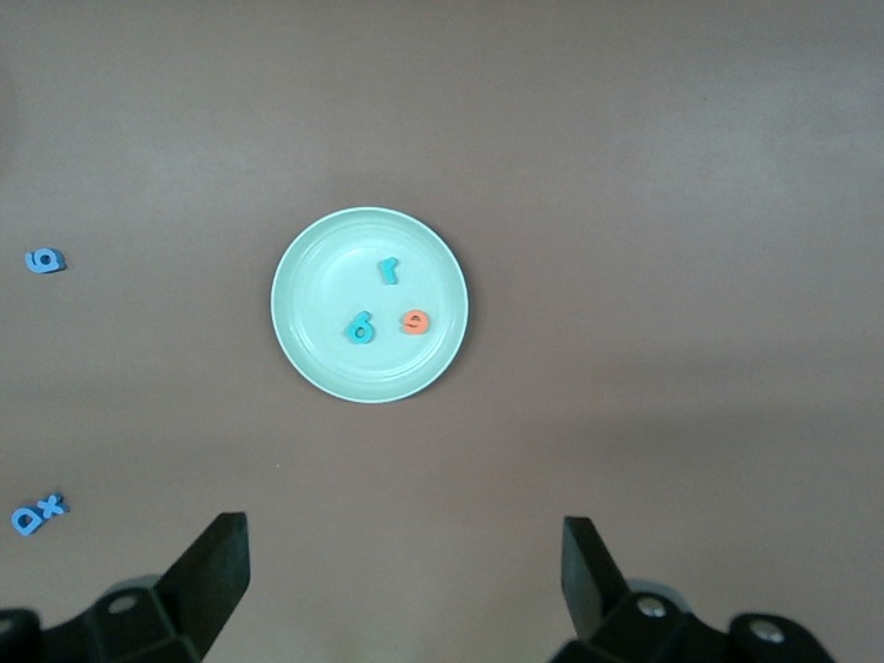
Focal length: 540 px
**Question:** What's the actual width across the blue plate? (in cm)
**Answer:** 19.8 centimetres.

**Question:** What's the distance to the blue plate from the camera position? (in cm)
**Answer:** 55.3 centimetres.

